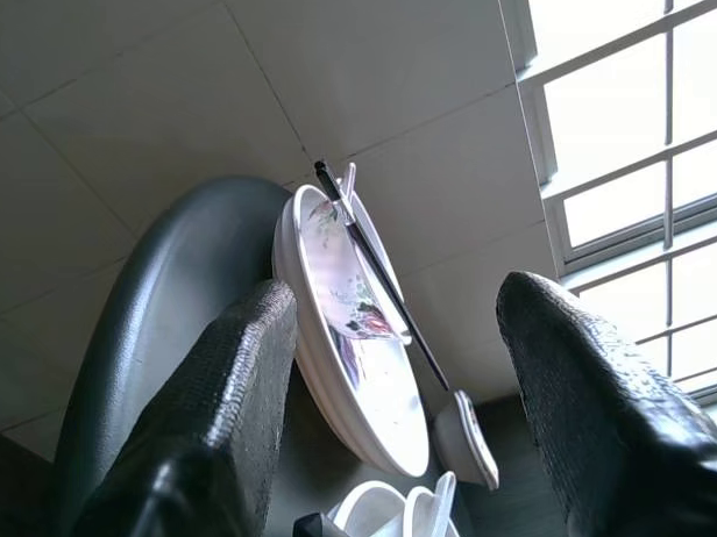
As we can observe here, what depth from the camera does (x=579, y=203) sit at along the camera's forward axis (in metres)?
0.760

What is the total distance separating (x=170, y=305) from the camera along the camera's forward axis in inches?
8.15

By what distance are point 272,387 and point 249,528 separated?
2.1cm

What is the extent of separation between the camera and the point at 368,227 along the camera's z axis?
39.9 cm

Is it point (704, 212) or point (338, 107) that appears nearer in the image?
point (338, 107)

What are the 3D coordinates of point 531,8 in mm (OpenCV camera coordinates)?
(203, -305, 546)

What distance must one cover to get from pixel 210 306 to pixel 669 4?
25.70 inches

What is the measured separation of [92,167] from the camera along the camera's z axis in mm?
524

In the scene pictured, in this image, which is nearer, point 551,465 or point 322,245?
point 551,465

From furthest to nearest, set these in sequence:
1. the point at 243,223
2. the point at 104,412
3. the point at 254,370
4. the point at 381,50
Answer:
the point at 381,50
the point at 243,223
the point at 104,412
the point at 254,370

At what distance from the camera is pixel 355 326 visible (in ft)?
1.039

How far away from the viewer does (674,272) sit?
2.900 ft

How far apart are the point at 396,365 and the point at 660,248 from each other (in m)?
0.670

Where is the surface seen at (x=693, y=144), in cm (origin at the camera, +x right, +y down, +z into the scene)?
(50.7, -18.8, 70.9)

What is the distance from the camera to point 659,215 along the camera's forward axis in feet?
2.613

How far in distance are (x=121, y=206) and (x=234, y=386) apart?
1.862 feet

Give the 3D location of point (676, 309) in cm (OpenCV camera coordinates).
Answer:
(64.1, 8.3, 95.0)

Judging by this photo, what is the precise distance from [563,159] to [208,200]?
590 mm

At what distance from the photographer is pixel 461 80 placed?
1.667ft

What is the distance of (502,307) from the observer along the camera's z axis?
0.102 m

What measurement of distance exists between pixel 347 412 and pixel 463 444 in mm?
437

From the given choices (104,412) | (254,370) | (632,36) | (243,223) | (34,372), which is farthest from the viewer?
(34,372)

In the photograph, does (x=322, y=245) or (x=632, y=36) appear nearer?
(x=322, y=245)
